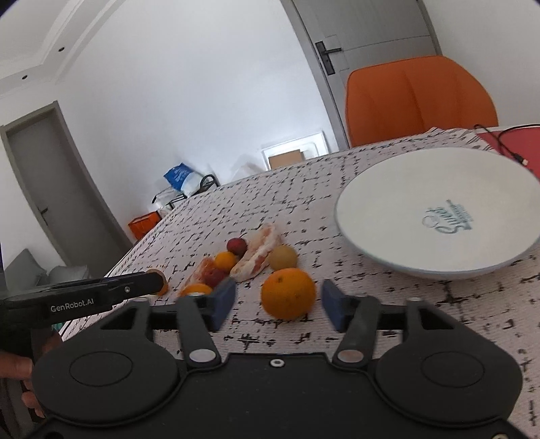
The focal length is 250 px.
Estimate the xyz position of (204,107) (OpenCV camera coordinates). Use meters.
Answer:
(-0.557, -0.880, 1.726)

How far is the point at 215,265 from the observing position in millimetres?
274

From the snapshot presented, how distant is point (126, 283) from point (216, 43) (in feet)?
6.055

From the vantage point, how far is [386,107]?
608 mm

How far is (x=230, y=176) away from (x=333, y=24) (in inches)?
55.38

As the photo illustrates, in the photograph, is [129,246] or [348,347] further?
[129,246]

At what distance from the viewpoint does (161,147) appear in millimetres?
1994

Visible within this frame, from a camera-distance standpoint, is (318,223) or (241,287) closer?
(241,287)

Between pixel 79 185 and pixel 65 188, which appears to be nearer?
pixel 65 188

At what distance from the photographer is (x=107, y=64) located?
5.236 ft

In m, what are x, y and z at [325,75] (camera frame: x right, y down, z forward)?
(0.313, -0.952, 1.408)

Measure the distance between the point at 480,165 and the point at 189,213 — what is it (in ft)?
1.731

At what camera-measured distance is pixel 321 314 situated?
183 mm

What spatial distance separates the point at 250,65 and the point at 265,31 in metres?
0.264

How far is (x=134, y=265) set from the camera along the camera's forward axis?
396mm

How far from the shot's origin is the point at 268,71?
4.868 ft

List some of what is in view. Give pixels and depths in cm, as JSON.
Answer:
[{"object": "white plate", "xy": [405, 202], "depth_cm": 24.7}]

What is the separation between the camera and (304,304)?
0.588 feet
